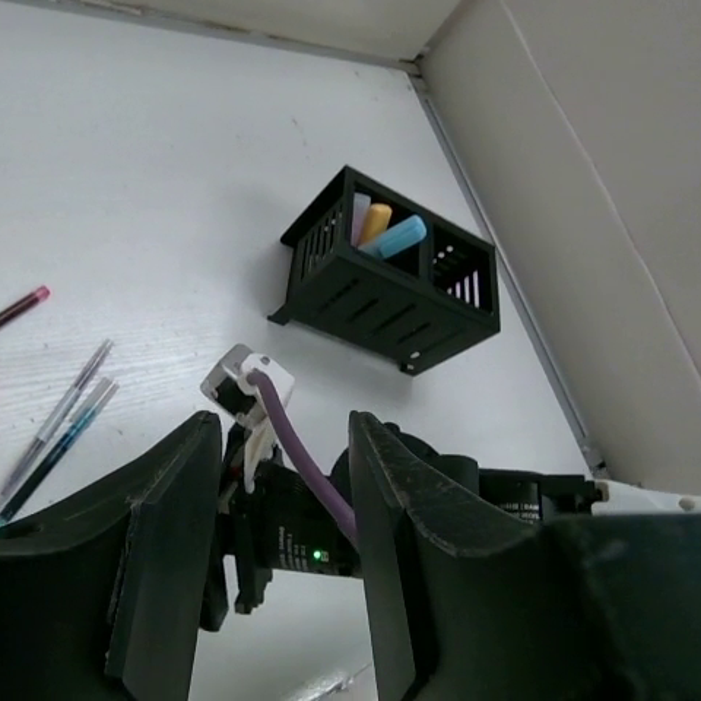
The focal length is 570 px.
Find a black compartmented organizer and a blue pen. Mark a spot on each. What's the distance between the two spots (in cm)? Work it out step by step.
Black compartmented organizer: pixel (414, 307), depth ~ 52.6 cm
Blue pen: pixel (102, 393), depth ~ 46.0 cm
Difference in the image plane ~ 27.3 cm
Depth difference = 52.6 - 46.0 = 6.6 cm
Straight-line distance = sqrt(difference in the image plane**2 + depth difference**2) = sqrt(27.3**2 + 6.6**2) = 28.1 cm
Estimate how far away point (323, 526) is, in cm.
32.8
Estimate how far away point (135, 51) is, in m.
0.612
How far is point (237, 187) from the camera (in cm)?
61.5
